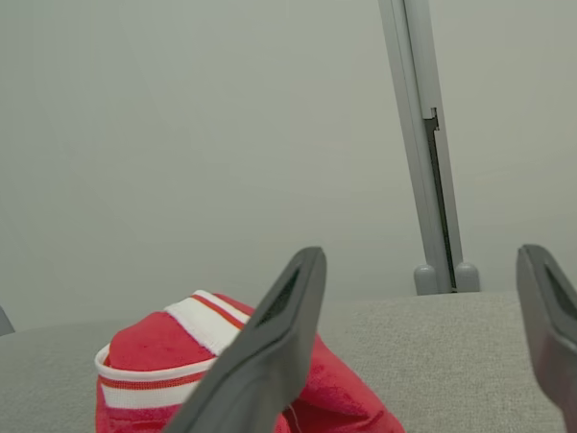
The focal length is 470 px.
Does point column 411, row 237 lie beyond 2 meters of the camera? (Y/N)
N.

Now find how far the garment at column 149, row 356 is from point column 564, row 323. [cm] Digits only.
19.9

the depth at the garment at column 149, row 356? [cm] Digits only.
23.9

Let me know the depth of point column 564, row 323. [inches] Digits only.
3.0

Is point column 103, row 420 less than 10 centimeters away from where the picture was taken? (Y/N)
N.

